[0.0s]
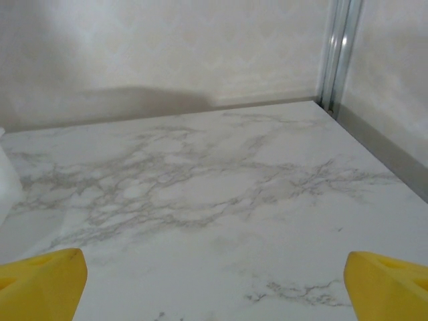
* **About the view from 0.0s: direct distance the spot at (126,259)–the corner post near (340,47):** 0.45 m
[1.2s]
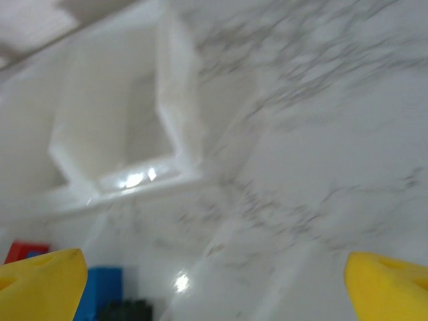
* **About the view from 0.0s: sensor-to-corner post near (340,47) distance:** 0.44 m
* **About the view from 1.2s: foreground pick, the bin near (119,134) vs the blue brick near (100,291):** the blue brick
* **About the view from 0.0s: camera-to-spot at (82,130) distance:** 0.44 m
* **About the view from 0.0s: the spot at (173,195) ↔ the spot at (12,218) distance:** 0.18 m
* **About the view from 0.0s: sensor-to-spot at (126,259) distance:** 0.23 m
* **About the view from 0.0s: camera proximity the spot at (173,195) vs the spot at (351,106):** the spot at (173,195)
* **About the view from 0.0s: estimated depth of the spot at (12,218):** 0.28 m
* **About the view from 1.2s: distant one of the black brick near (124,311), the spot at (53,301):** the black brick near (124,311)
